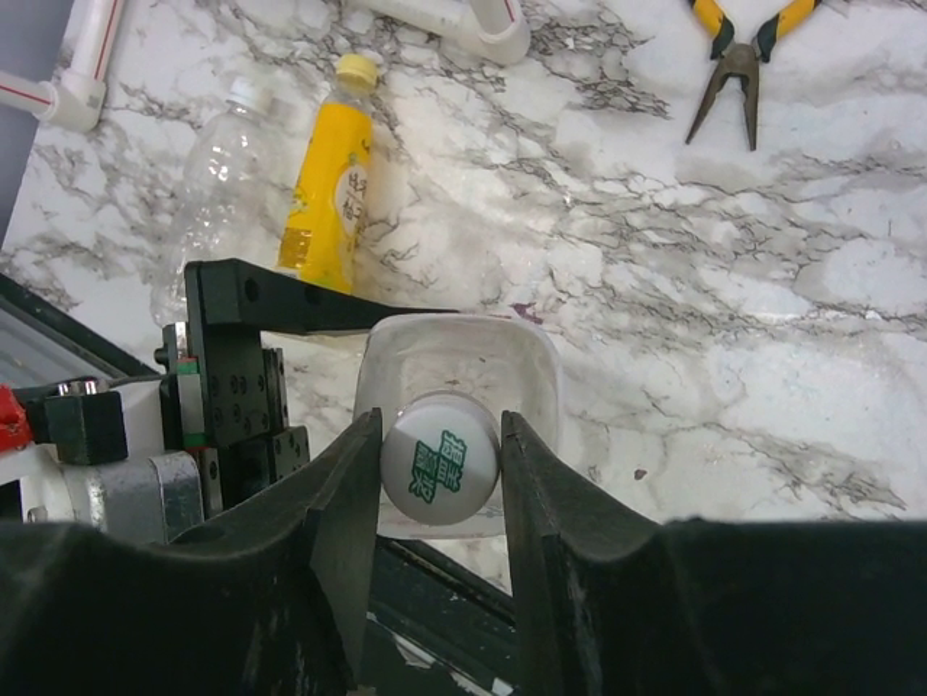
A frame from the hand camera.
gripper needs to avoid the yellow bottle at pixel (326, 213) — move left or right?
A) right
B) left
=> A)
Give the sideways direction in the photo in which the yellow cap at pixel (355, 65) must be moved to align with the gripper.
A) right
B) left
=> A)
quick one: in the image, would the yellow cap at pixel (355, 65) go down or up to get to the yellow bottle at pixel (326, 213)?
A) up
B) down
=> B)
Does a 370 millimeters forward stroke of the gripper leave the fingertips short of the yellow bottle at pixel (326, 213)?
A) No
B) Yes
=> A)
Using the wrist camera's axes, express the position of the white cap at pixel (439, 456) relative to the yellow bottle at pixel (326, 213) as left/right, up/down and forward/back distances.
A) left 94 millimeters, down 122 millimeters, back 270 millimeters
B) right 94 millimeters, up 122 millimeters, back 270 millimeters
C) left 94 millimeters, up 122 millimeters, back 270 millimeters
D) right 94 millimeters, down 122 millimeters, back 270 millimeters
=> D)
